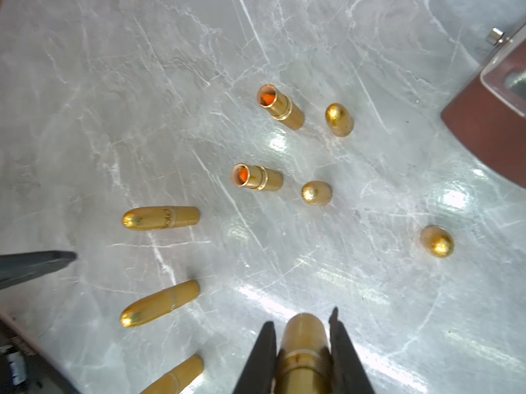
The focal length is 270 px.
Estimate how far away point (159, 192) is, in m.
0.293
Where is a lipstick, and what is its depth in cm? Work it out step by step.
Pixel: (302, 363)
Opposite edges: (276, 370), (332, 370)
Span in the image = 332 − 276 = 56 px
Actual span ≈ 1.5 cm
Depth = focal length × actual span ÷ span in the image = 270 × 1.5 ÷ 56 = 7.2 cm
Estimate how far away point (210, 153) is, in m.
0.276
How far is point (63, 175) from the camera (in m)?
0.346
